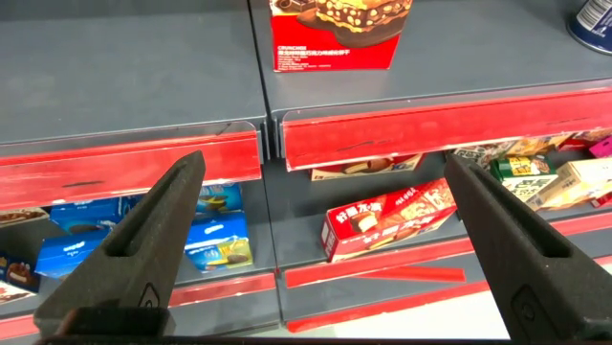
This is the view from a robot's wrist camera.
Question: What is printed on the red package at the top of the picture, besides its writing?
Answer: It bears a picture of a chocolate-coated snack with a crunchy-looking filling.

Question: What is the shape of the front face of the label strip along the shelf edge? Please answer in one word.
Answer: Rectangular

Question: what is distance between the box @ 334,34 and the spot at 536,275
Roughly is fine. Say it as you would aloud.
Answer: twenty-one centimetres

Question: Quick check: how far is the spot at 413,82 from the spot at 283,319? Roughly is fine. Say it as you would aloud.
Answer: eighty centimetres

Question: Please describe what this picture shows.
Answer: The picture shows grey store shelves with red edges holding colourful packaged goods, viewed between the two dark jaws of a gripper.

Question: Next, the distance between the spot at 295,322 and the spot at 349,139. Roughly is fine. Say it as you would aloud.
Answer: eighty centimetres

